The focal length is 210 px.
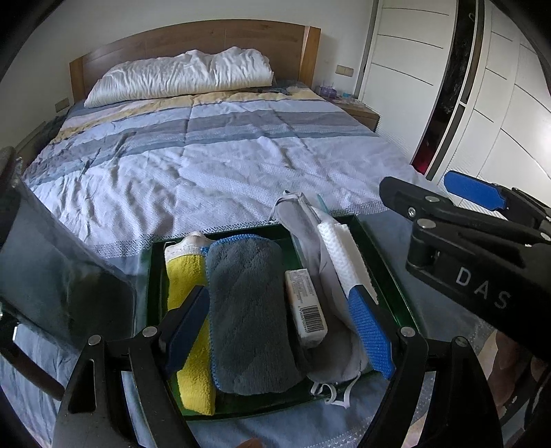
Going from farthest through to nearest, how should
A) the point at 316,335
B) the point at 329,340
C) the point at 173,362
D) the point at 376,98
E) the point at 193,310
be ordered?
1. the point at 376,98
2. the point at 329,340
3. the point at 316,335
4. the point at 193,310
5. the point at 173,362

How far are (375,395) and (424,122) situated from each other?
1.474 metres

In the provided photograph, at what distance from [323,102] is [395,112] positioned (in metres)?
0.747

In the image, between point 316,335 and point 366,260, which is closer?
point 316,335

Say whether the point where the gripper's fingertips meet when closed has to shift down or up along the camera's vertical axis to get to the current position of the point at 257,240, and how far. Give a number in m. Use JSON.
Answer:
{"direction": "up", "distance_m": 0.028}

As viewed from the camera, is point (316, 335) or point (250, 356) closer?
point (250, 356)

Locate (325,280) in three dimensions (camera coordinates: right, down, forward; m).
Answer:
(0.051, 0.048, 0.215)

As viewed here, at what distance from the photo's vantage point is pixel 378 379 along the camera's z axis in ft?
0.602

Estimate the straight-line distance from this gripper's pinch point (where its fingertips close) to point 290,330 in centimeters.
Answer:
7.3

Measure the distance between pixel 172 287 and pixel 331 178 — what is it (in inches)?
14.32

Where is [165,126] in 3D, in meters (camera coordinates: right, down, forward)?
(-0.373, -0.362, 0.584)

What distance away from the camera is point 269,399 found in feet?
0.550

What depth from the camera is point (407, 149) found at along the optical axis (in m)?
1.200

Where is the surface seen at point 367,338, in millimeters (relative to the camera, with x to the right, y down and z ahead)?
(42, 48, 82)

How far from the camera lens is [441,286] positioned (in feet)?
0.188

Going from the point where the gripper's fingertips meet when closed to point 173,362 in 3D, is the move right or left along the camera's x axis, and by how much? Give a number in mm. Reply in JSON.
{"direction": "left", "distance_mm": 39}

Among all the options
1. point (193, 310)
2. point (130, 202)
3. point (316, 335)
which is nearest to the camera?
point (193, 310)

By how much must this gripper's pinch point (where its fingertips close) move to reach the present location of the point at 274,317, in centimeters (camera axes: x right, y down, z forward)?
(-0.1, 3.6, 4.0)

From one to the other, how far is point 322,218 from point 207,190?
22.4 cm

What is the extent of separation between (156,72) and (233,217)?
1014mm

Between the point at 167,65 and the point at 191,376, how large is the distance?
1.237 meters

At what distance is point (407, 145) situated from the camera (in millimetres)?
1187

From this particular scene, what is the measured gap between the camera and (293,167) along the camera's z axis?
0.442 metres

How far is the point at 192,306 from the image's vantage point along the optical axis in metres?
0.090

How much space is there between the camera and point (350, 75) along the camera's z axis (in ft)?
4.478

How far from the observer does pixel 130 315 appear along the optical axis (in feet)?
0.681

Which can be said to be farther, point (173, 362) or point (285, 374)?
point (285, 374)
